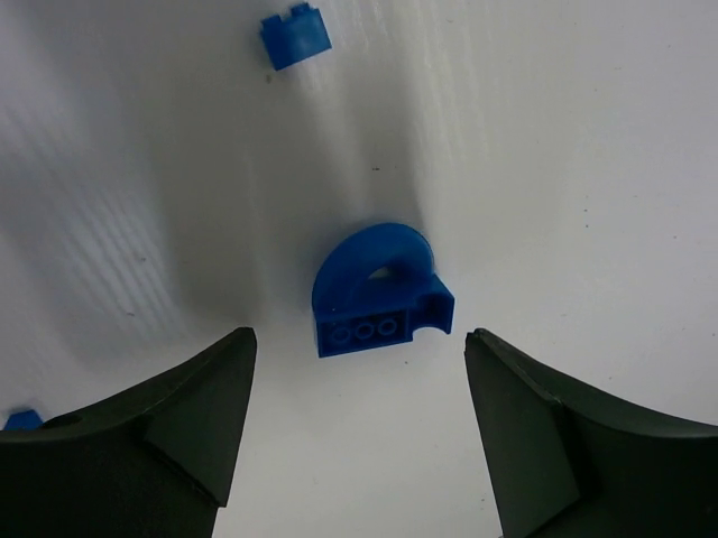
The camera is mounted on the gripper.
If y grows downward from the top of the photo, does the small brick at (x=295, y=36) have a bigger y than the curved brick at (x=376, y=293)?
A) no B) yes
Answer:
A
A scanner reads this picture one horizontal line at a time, beginning with the bottom line. Which of the curved brick at (x=376, y=293) or the small brick at (x=295, y=36) does it reach first?
A) the curved brick B) the small brick
Answer:
A
